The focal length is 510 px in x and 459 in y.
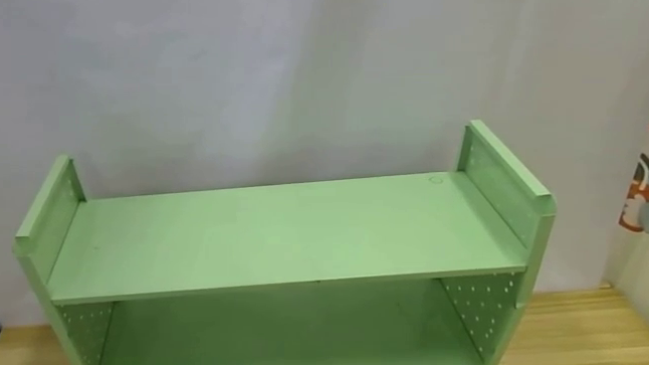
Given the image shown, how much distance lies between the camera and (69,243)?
555mm

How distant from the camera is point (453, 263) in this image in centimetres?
54.4

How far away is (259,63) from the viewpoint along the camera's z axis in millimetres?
625

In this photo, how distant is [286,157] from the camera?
2.285 ft

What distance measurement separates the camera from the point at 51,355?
73.3 centimetres

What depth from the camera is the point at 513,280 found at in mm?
608

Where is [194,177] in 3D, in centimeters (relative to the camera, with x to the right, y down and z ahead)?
(-17.5, -0.9, 67.3)

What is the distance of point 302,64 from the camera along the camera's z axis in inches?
25.41

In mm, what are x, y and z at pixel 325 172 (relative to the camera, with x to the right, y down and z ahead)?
(-1, -14, 721)

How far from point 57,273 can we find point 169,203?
0.614 feet

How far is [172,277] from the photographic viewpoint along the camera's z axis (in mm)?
509

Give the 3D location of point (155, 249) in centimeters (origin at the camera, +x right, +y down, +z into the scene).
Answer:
(-18.9, 8.3, 54.7)

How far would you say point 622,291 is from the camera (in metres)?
0.869
